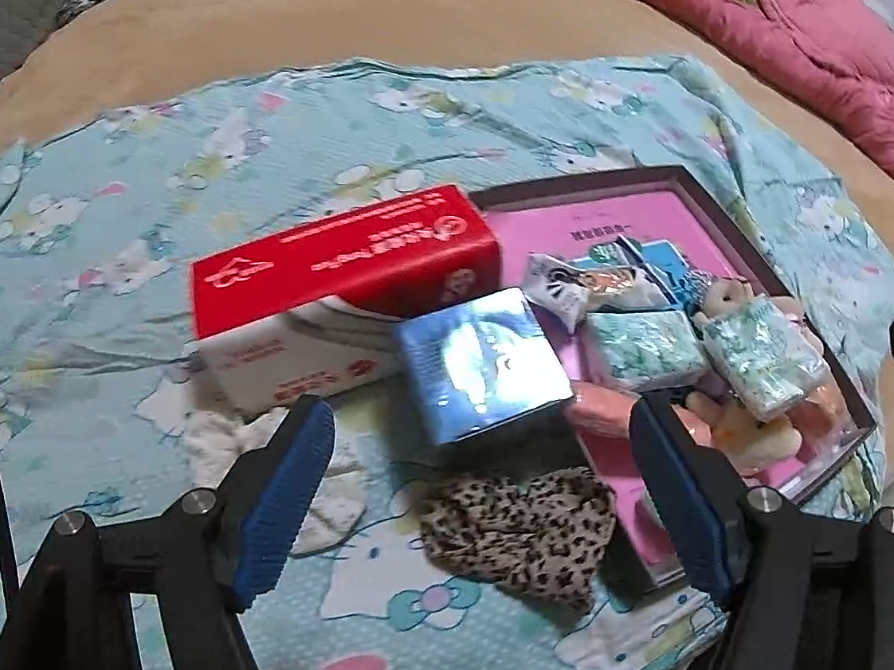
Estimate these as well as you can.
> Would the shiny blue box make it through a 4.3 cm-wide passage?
No.
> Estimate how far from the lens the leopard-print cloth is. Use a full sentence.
The distance between the lens and the leopard-print cloth is 23.3 cm.
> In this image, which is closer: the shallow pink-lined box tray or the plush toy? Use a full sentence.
Of the plush toy and the shallow pink-lined box tray, the one nearer the lens is the plush toy.
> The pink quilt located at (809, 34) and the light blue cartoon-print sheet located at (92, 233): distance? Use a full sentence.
Taking depth into account, the pink quilt and the light blue cartoon-print sheet are 113.1 cm apart.
